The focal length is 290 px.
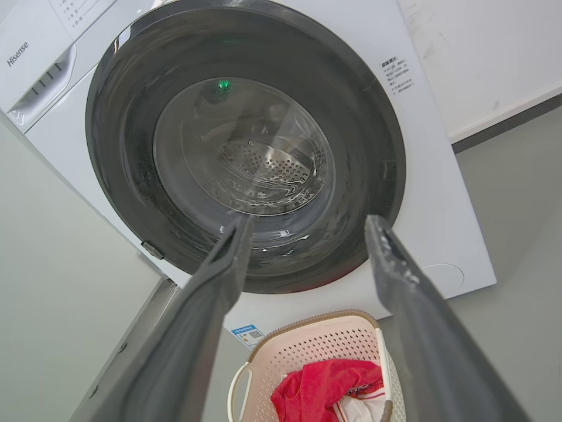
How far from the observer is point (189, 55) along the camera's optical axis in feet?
1.201

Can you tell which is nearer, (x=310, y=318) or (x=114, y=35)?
(x=114, y=35)

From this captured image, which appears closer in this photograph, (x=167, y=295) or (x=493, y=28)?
(x=493, y=28)

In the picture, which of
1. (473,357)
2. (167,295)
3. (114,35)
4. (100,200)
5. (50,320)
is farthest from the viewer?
(167,295)

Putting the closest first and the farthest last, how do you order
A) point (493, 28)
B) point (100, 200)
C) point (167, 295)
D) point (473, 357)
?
point (473, 357)
point (100, 200)
point (493, 28)
point (167, 295)

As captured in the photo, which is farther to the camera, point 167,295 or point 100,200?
point 167,295

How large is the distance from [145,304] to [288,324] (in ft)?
3.284

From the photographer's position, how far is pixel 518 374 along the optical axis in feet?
1.498

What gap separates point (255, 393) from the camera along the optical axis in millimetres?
606

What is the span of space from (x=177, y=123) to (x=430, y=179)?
1.380ft

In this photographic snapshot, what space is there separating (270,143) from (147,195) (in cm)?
23.6

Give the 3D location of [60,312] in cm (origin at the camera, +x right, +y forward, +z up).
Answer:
(-82.9, 111.8, -37.9)

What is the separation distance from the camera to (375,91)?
1.112 feet

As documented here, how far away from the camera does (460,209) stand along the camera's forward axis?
479 mm

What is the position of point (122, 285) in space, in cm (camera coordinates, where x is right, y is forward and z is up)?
(-72.9, 137.4, -34.1)

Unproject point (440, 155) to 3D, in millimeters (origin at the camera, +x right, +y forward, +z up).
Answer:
(248, 427, 87)

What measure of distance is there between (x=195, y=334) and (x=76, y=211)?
1.530 meters

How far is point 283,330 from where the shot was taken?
25.59 inches

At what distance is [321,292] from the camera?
0.632 m

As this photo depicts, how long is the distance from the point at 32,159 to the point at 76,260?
46.4cm

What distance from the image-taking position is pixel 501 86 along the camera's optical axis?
0.864 m

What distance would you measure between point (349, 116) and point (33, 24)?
479 mm

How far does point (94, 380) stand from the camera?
1.122m
